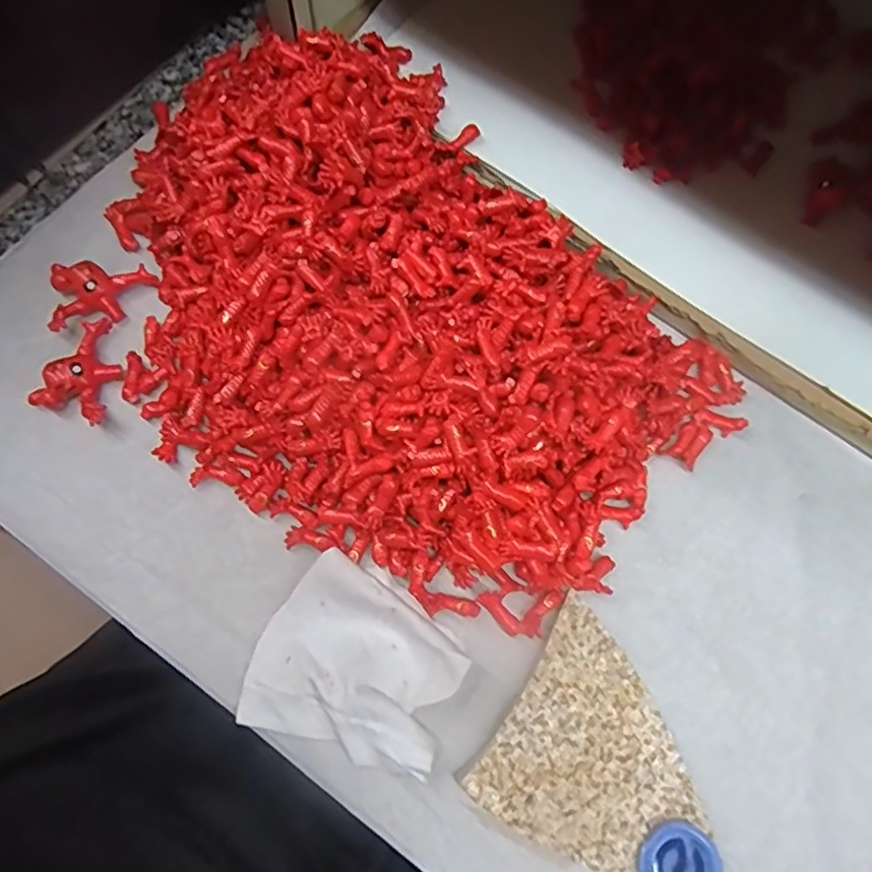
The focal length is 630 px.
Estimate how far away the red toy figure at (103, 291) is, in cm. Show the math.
Edges: (56, 290), (157, 278)
Actual size ~ 4.7 cm
Size in the image = sqrt((157 - 56)**2 + (290 - 278)**2) = 102 px
Depth = focal length * actual size / size in the image = 630 * 4.7 / 102 = 29.0 cm
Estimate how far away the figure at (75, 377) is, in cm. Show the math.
Edges: (103, 317), (60, 409)
Actual size ~ 4.5 cm
Size in the image = sqrt((103 - 60)**2 + (409 - 317)**2) = 102 px
Depth = focal length * actual size / size in the image = 630 * 4.5 / 102 = 27.8 cm
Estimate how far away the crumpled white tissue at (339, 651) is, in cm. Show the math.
Edges: (269, 620), (457, 690)
Actual size ~ 7.9 cm
Size in the image = sqrt((457 - 269)**2 + (690 - 620)**2) = 201 px
Depth = focal length * actual size / size in the image = 630 * 7.9 / 201 = 24.8 cm
